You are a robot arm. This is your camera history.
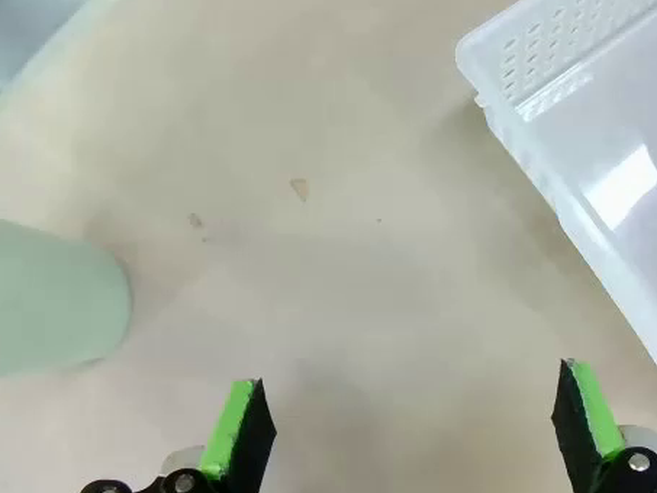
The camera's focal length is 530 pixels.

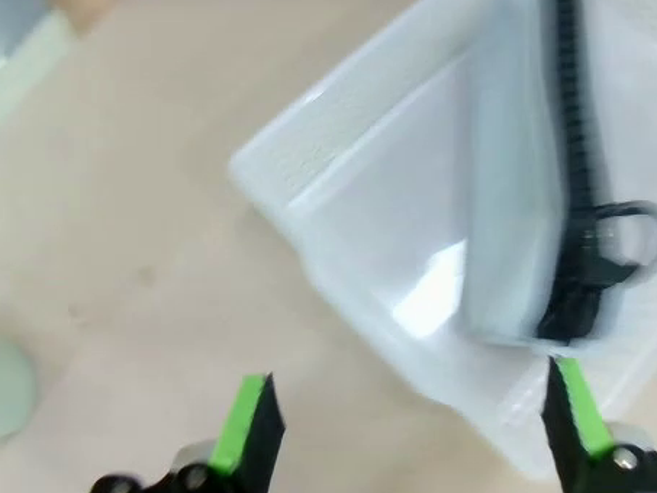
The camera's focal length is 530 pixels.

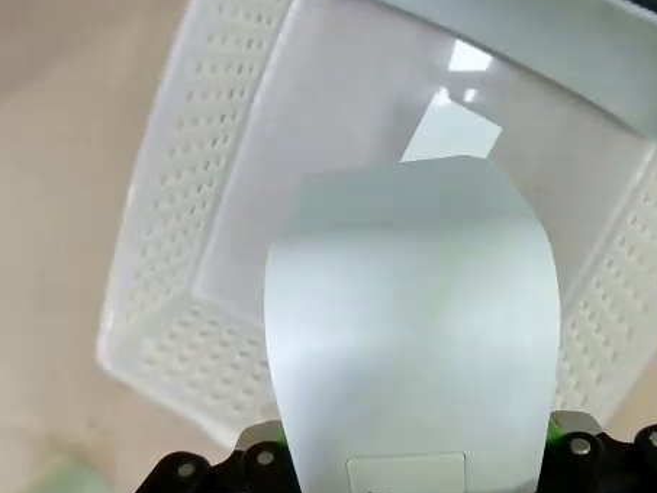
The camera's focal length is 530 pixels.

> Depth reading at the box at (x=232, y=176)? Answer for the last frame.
Around 27.1 cm.
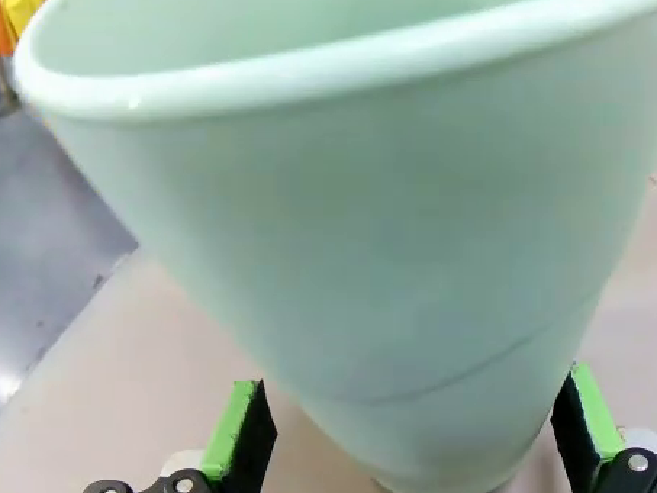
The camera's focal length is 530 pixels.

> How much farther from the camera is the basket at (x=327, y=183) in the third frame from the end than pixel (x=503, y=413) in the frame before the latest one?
23.7 cm.
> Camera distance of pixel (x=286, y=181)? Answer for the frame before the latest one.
Around 26.5 cm.
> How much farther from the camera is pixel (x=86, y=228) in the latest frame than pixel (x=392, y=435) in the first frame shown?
140.4 cm.
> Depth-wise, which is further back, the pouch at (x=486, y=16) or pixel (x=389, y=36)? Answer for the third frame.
Pixel (x=389, y=36).
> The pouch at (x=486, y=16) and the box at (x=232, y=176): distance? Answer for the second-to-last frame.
Around 15.2 cm.
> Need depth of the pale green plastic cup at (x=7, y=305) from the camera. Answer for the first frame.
Around 18.3 cm.
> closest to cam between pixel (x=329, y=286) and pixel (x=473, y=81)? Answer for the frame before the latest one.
Pixel (x=329, y=286).
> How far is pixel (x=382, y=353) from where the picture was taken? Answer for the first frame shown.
Around 24.4 cm.
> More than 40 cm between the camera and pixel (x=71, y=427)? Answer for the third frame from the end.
No.
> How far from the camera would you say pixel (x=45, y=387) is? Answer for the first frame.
Around 29.7 cm.
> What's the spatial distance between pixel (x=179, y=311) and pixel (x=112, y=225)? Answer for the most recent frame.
Around 151.9 cm.
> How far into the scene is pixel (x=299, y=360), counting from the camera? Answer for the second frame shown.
Around 30.4 cm.
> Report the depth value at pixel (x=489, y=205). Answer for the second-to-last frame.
Around 8.7 cm.
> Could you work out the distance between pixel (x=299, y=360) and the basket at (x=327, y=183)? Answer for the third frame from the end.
Around 10.7 cm.
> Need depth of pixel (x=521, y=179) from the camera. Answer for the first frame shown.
Around 23.4 cm.
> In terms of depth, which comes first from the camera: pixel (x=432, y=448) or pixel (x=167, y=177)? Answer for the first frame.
Pixel (x=432, y=448).
